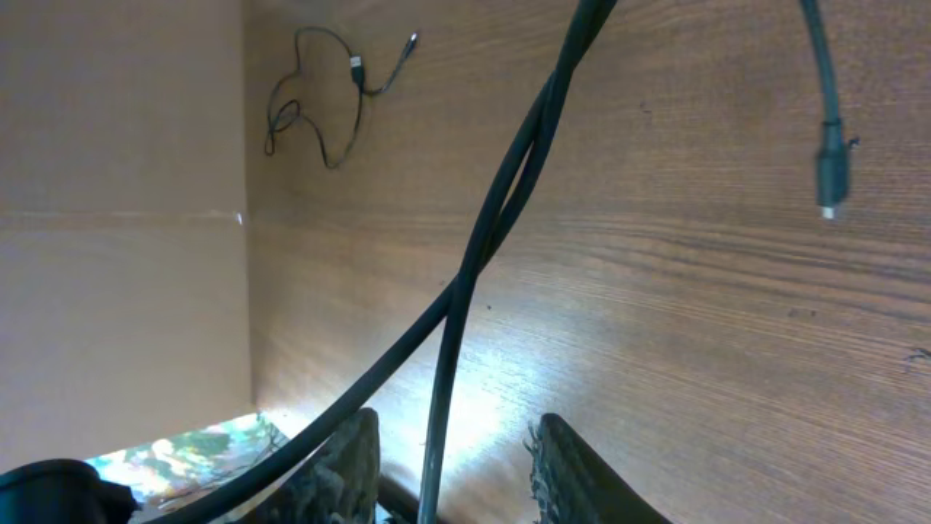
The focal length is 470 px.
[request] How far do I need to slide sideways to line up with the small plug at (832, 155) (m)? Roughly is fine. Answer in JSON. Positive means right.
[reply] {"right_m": 0.20}
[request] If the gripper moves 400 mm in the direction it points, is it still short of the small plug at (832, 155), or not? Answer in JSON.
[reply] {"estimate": false}
